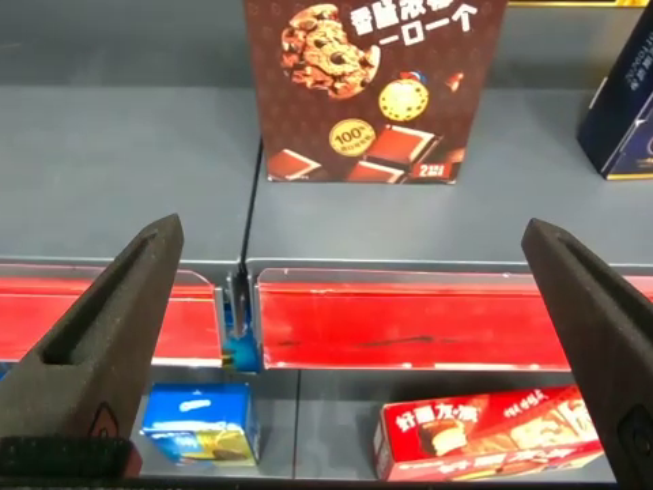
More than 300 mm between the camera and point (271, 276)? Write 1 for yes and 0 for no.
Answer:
0
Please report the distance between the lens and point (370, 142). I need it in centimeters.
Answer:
Roughly 19.2 cm
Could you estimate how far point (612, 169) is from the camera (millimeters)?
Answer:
Roughly 203 mm
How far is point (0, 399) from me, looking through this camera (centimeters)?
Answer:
Roughly 6.7 cm
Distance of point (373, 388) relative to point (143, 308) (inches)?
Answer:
Roughly 14.2 in
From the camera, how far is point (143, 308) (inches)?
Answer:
Roughly 3.7 in
